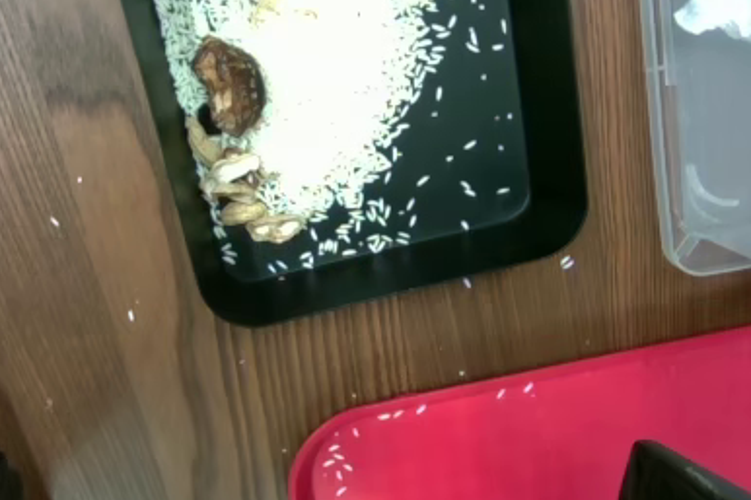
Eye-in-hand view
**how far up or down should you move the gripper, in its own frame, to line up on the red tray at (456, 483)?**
It's 22.1 centimetres down in the gripper's frame.

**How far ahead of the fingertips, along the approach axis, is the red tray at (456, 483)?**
Something like 20.9 centimetres.

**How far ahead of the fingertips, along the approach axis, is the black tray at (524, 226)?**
Something like 23.9 centimetres.

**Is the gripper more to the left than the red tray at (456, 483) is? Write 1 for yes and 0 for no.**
1

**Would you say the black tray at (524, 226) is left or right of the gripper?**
Right, judging by the image.

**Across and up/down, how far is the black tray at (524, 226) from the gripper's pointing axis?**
It's 10.9 centimetres right and 6.5 centimetres down.

